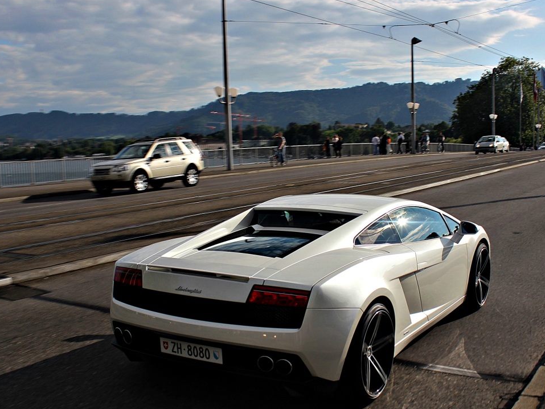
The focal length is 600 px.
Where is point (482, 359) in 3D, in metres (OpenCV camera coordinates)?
(1.57, 1.16, 4.40)

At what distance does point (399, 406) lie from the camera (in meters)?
3.64

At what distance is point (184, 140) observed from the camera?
78.8 feet

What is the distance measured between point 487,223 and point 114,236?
7.08 m

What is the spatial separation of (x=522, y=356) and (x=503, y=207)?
10.00 m

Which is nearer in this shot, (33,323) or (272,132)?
(33,323)

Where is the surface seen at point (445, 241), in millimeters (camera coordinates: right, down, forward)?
(1484, 321, 5082)

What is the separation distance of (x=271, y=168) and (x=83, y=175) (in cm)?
993

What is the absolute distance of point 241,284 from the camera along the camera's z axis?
11.3 ft

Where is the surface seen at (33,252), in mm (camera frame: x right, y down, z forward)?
(-3841, 766, 9644)

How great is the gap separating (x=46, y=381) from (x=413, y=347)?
2.76 metres

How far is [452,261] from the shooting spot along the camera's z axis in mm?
5061

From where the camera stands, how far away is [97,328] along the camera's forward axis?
17.4 feet

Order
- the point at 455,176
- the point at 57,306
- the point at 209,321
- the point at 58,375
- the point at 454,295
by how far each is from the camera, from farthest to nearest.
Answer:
the point at 455,176 > the point at 57,306 > the point at 454,295 > the point at 58,375 > the point at 209,321

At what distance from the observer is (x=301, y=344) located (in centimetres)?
327

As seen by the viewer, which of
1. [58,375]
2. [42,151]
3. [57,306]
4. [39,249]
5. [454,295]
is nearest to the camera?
[58,375]

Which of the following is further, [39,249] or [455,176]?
[455,176]

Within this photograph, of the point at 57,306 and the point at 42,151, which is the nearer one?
the point at 57,306

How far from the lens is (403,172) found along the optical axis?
84.9 ft

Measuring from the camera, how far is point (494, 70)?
65.9 meters

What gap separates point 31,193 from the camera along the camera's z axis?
22.2 metres

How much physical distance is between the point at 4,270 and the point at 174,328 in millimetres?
5477

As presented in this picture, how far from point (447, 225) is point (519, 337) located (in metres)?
1.17
